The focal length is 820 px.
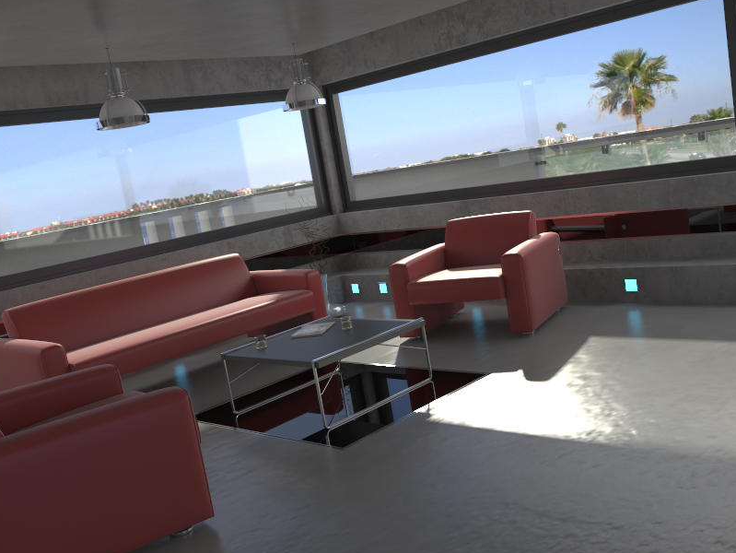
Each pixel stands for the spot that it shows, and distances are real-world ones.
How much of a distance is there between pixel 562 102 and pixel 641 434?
168 inches

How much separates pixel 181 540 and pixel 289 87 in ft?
21.0

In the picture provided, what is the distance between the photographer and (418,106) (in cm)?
871

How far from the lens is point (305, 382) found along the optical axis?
608cm

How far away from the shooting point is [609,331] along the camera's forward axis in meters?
6.06

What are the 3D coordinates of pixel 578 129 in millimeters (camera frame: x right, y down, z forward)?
(1931, -1344, 7483)

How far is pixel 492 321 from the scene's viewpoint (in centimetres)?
705

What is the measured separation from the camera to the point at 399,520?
353 centimetres

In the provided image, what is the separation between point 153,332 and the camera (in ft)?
20.6

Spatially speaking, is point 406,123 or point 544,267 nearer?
point 544,267

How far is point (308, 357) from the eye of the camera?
5009 millimetres

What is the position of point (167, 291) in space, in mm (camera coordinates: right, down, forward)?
(-1735, 132, 7066)

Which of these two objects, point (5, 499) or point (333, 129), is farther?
point (333, 129)

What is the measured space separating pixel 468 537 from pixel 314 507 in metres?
0.85

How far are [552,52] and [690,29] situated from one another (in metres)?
1.28

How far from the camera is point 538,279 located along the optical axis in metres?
6.42

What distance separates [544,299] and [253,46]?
3243 mm

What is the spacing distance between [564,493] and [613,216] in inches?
166

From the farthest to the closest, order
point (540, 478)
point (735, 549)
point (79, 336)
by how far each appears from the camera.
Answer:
point (79, 336), point (540, 478), point (735, 549)

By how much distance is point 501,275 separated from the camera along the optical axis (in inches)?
248

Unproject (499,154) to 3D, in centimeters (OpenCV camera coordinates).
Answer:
(131, -121, 813)

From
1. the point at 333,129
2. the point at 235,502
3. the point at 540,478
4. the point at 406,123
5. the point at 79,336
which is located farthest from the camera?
the point at 333,129

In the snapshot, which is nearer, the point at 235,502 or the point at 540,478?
the point at 540,478
